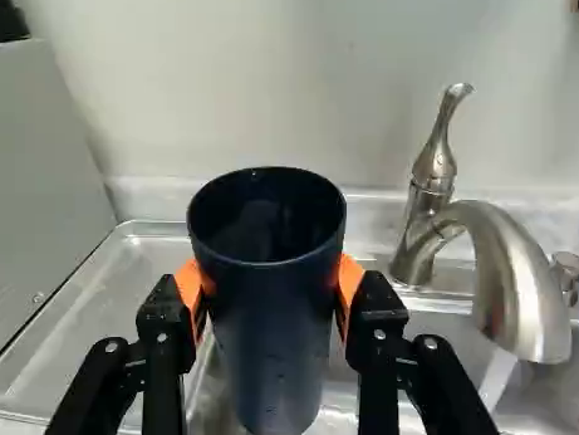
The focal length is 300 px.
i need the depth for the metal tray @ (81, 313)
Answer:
398 mm.
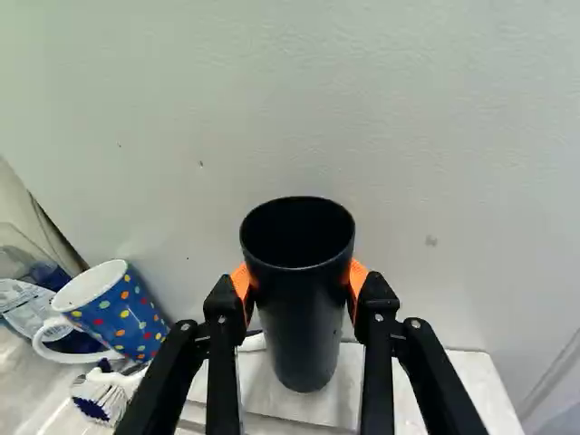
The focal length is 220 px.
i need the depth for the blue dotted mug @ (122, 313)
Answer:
276 mm.
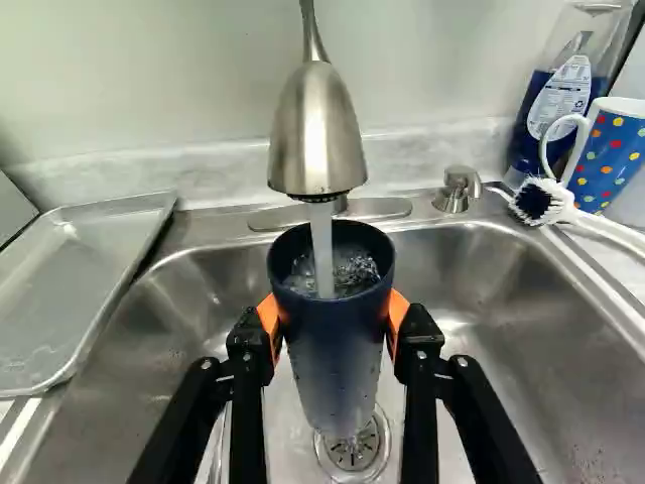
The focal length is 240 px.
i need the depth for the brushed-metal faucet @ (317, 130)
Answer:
111 mm.
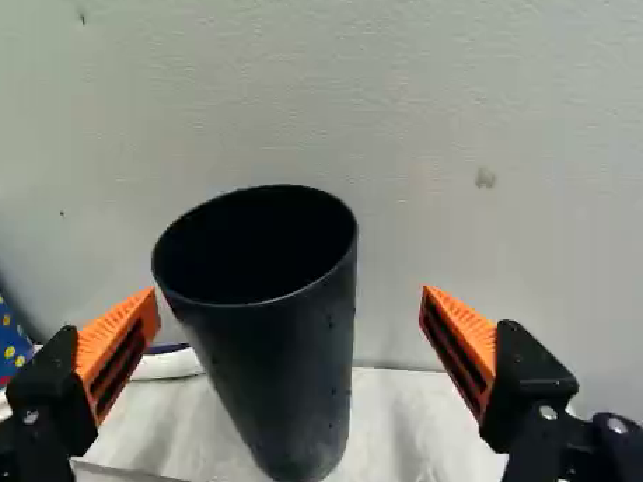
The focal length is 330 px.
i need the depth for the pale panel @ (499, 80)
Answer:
153 mm.
